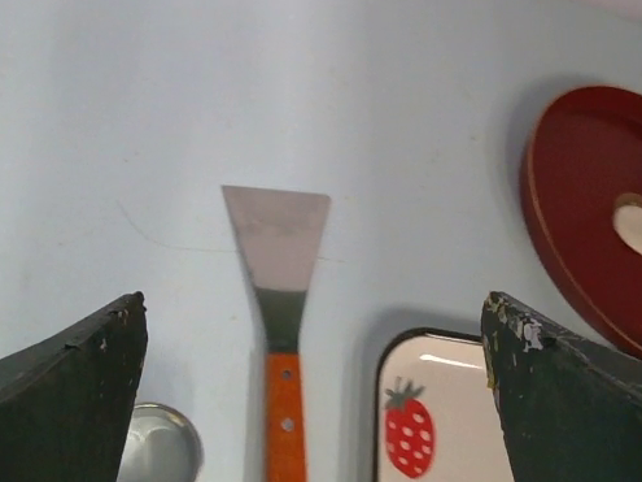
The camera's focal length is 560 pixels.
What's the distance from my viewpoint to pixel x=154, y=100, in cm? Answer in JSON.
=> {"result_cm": 41.4}
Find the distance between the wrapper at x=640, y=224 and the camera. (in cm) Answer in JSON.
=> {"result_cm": 54.0}
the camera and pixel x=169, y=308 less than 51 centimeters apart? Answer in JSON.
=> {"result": true}
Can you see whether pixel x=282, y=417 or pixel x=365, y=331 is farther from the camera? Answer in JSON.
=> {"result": "pixel x=365, y=331"}
